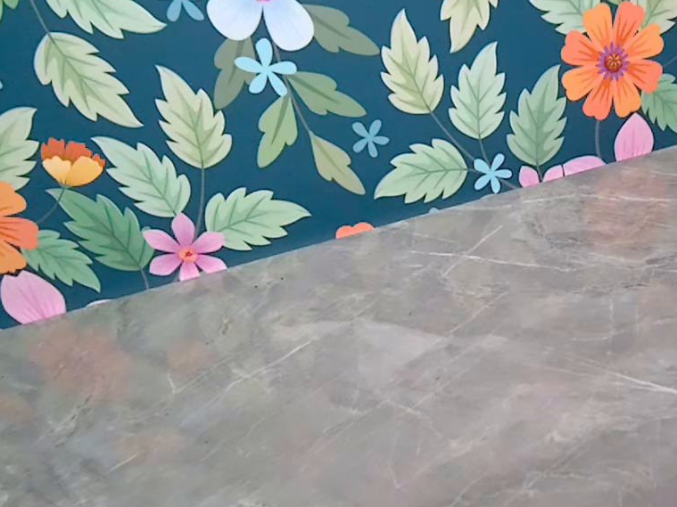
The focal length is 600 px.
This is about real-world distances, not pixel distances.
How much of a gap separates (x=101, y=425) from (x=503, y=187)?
321 mm

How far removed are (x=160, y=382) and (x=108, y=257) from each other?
0.509ft

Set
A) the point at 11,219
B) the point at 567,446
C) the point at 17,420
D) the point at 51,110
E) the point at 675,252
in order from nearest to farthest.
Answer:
the point at 567,446
the point at 675,252
the point at 17,420
the point at 51,110
the point at 11,219

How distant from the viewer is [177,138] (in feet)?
1.64

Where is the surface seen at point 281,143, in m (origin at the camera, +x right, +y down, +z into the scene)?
(-0.036, -0.078, 0.494)

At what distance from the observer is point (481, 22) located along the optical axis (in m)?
0.45

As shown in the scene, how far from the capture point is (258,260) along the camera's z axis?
0.53 meters

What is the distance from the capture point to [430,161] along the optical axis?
491 millimetres

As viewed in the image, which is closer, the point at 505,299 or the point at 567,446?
the point at 567,446

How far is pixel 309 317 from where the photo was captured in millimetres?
426

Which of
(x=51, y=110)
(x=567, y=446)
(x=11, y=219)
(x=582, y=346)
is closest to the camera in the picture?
(x=567, y=446)

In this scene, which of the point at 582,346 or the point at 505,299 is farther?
the point at 505,299

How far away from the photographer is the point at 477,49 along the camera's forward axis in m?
0.45

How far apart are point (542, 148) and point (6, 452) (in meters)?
0.40

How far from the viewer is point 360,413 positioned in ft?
1.07

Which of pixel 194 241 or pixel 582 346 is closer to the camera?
pixel 582 346

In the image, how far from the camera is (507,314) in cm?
35.5

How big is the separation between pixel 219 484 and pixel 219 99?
0.27 metres

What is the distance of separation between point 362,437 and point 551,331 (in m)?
0.12

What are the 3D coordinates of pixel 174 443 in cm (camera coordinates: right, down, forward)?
(-8.2, 9.6, 36.2)

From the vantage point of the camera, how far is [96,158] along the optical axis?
0.51 meters

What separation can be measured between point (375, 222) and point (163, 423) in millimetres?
217

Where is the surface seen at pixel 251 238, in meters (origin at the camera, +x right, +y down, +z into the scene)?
(-0.062, -0.011, 0.526)
